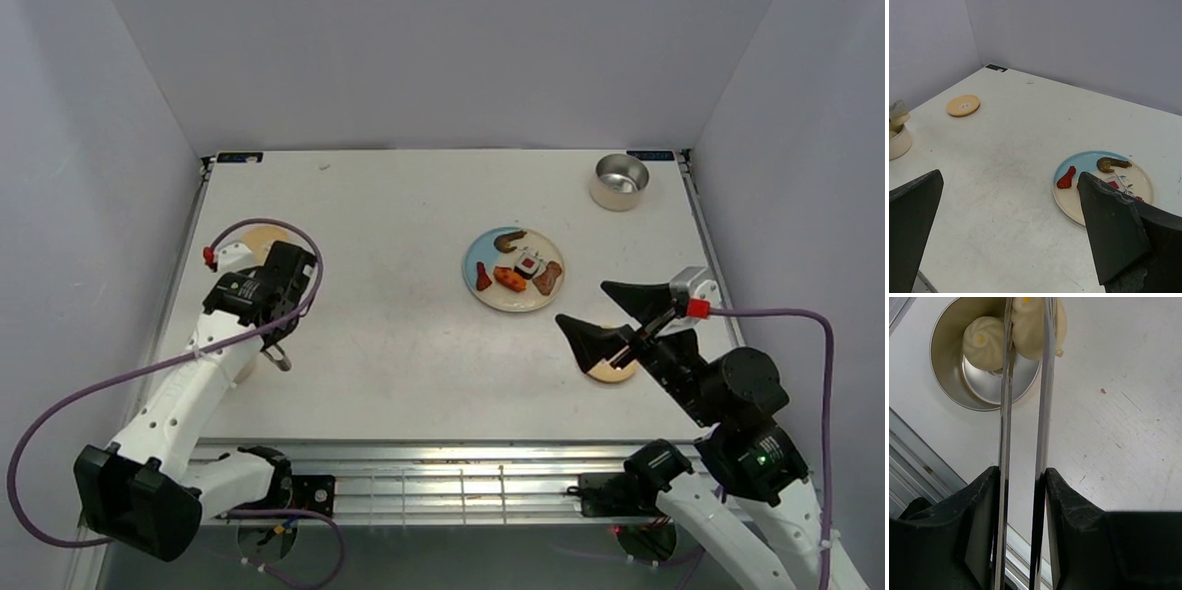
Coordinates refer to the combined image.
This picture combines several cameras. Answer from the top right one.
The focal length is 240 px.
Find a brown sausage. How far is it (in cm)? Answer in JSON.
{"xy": [1112, 163], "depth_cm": 54.4}
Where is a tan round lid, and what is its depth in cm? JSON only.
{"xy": [963, 105], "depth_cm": 81.5}
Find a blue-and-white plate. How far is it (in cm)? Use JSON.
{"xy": [1084, 162], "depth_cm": 57.0}
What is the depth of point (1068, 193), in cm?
51.2
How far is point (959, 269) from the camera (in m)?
0.433
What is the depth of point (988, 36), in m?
0.958
